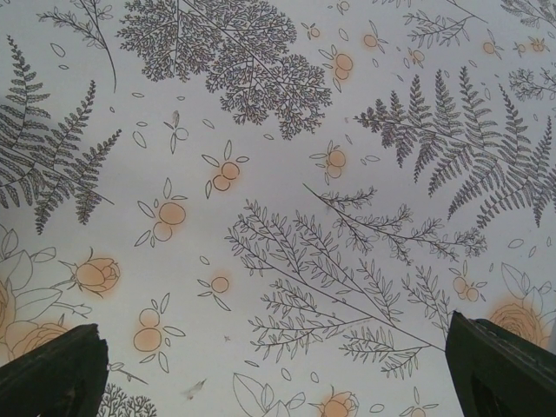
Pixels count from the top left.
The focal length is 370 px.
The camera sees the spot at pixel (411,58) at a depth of 23.5 centimetres.
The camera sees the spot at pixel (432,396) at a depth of 20.6 centimetres.
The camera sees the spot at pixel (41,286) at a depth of 16.8 centimetres.
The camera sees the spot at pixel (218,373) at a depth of 18.1 centimetres.
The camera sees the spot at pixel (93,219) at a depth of 17.8 centimetres.
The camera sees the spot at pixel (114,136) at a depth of 18.5 centimetres.
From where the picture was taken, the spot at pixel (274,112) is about 20.8 centimetres away.
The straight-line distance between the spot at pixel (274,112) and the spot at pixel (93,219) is 10.9 centimetres.
